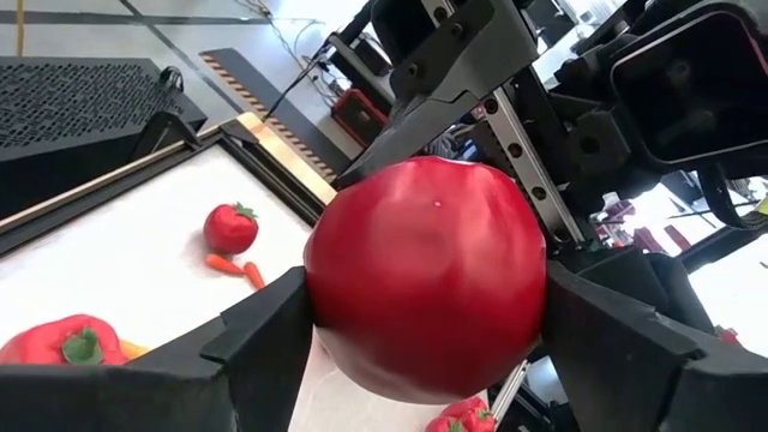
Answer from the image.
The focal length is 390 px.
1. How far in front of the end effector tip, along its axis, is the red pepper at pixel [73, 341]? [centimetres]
13.6 centimetres
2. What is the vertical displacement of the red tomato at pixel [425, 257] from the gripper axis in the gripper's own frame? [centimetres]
1.9 centimetres up
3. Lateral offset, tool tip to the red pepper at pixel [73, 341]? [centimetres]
23.9 centimetres left
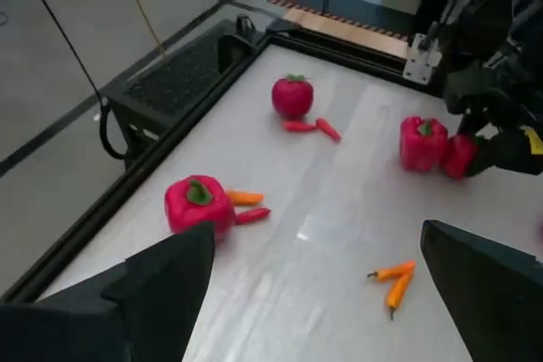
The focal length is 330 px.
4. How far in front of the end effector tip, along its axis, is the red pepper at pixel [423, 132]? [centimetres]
36.0 centimetres
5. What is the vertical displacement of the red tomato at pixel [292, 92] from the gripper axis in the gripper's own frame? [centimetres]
1.8 centimetres up
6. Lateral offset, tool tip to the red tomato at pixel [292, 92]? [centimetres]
0.7 centimetres left
